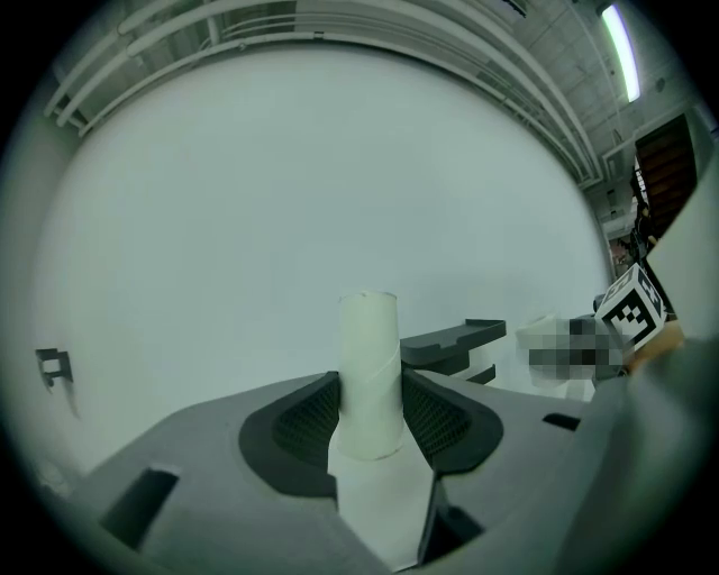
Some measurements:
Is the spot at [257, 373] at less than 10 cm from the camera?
No
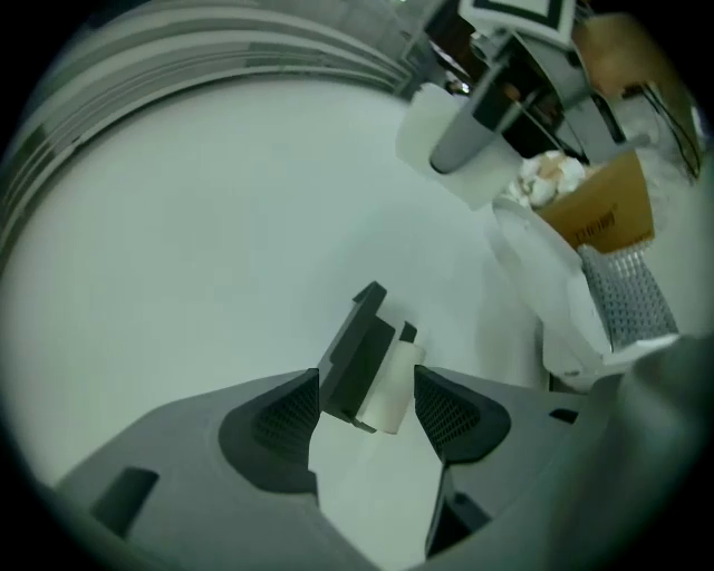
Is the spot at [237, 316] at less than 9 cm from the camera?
No
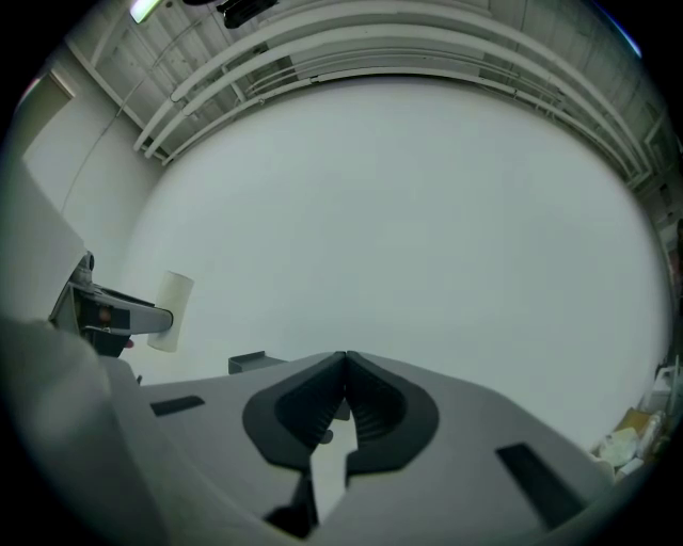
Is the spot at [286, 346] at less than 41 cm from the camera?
Yes
